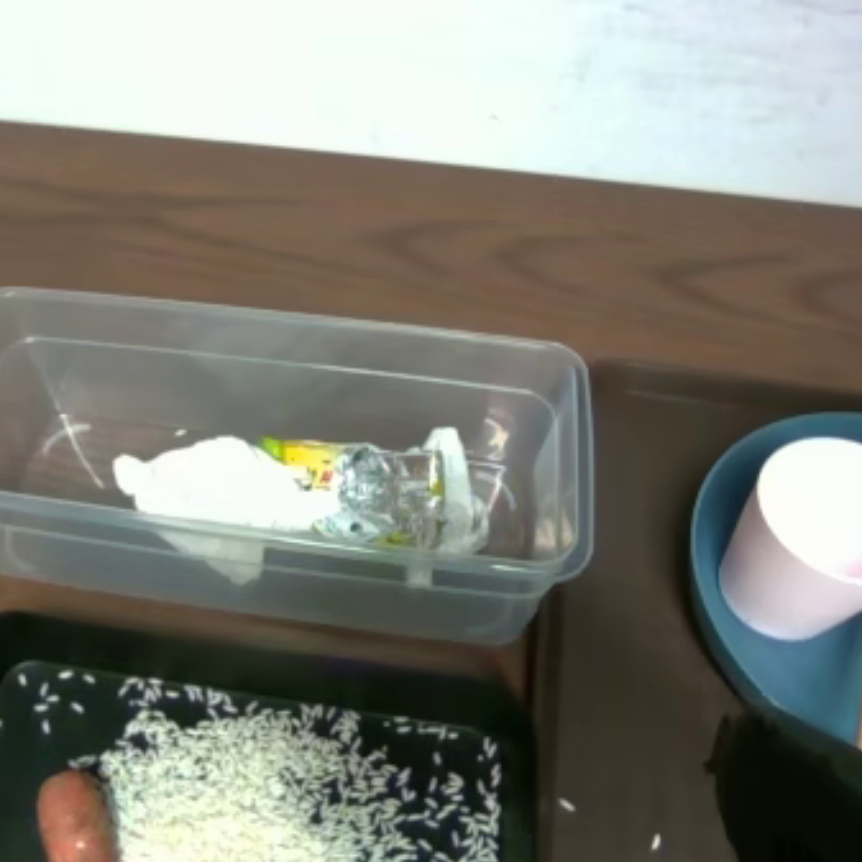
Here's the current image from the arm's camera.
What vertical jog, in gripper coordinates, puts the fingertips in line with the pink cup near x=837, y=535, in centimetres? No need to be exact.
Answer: down: 13 cm
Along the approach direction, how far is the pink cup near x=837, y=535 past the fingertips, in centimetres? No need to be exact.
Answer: about 27 cm
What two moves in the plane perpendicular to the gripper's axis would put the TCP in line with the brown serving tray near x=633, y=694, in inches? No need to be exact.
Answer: right: 6 in, then down: 8 in
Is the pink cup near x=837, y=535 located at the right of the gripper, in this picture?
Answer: yes
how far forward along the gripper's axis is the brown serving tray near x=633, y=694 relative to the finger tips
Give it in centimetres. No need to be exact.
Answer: about 24 cm
